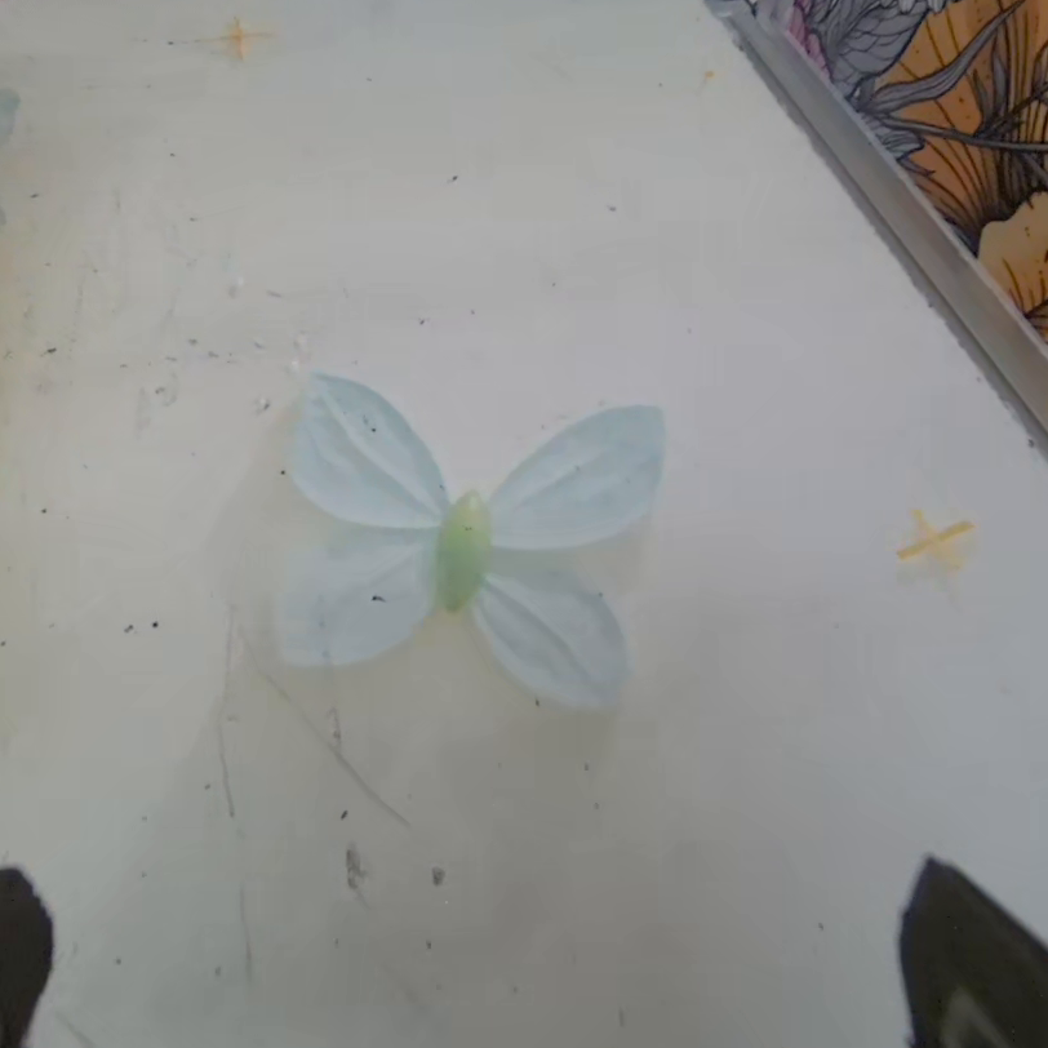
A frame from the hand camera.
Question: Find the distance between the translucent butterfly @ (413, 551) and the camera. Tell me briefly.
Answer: That's 22.1 cm.

